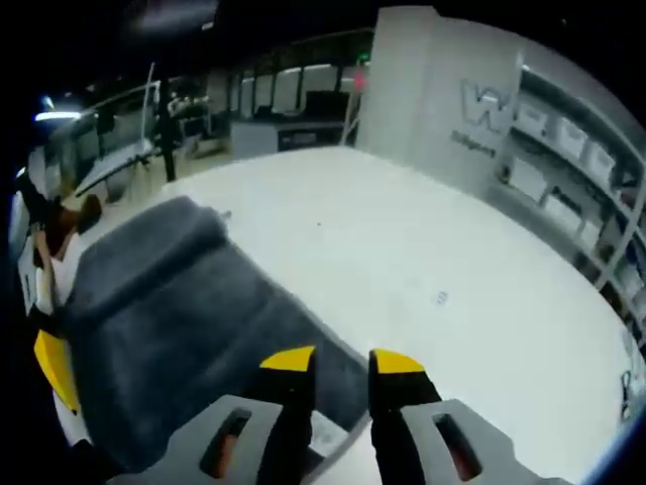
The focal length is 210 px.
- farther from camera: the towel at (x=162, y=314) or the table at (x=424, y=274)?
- the table
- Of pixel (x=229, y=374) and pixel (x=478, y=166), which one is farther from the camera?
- pixel (x=478, y=166)
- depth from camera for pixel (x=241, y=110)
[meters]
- around 3.984 metres
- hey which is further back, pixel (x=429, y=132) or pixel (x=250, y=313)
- pixel (x=429, y=132)
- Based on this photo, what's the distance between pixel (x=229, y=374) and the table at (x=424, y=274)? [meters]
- around 0.277 metres
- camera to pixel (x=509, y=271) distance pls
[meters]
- around 0.332 metres
